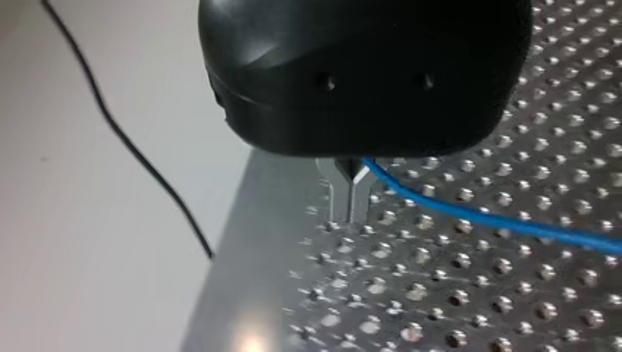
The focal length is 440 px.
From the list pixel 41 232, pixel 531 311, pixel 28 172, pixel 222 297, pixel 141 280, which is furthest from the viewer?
pixel 28 172

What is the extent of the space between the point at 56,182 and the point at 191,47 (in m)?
0.148

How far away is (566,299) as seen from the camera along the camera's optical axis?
0.706 feet

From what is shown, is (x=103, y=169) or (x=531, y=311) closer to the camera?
(x=531, y=311)

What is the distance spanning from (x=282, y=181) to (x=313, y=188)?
20 mm

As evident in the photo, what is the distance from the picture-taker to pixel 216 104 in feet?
1.066

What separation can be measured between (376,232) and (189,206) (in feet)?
0.393

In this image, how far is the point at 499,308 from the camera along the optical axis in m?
0.218

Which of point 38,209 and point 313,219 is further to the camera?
point 38,209

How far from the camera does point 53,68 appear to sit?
1.259 ft

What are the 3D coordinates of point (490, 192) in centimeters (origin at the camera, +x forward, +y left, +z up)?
(25.1, -9.8, -0.2)

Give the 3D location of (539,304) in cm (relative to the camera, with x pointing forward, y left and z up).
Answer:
(21.6, -10.8, -5.5)

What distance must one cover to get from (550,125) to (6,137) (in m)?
0.387

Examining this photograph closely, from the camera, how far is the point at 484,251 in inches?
9.19

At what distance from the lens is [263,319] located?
0.753ft

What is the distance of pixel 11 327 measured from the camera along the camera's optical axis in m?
0.258

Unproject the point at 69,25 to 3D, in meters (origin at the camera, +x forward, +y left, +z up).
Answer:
(0.415, 0.229, 0.153)

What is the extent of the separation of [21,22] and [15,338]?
32.8cm

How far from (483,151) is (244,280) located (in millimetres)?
158

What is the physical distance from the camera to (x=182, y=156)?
0.994 ft

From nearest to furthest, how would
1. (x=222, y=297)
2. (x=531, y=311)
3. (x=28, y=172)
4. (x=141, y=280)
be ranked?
(x=531, y=311), (x=222, y=297), (x=141, y=280), (x=28, y=172)

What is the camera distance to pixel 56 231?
0.952 ft

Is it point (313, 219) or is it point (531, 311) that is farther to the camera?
point (313, 219)
